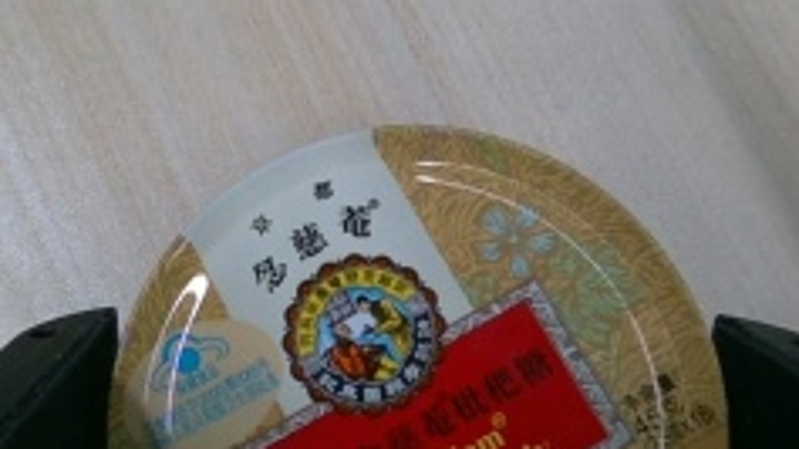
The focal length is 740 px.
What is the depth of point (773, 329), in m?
0.082
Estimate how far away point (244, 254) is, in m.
0.085
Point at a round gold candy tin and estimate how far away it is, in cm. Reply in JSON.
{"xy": [419, 416], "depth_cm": 8.2}
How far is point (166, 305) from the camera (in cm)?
8.4
